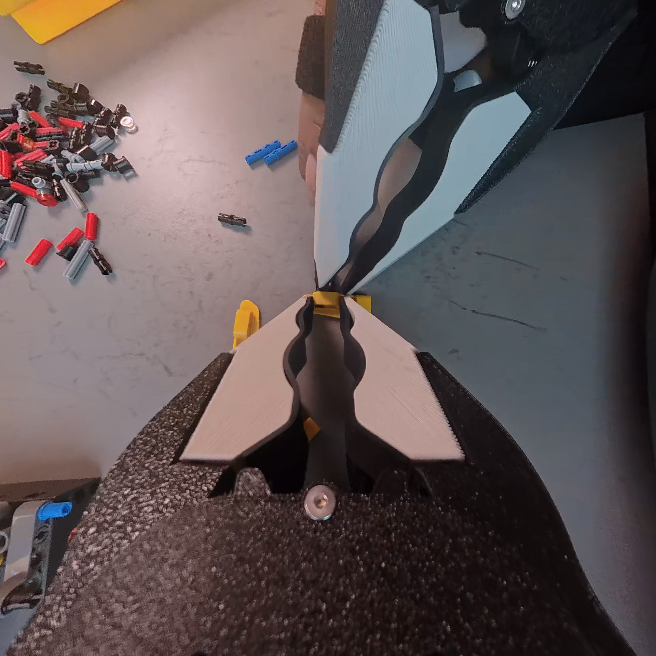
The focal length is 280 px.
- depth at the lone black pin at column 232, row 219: 0.161 meters
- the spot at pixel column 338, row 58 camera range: 0.079 meters
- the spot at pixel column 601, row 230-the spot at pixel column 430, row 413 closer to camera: the spot at pixel column 430, row 413
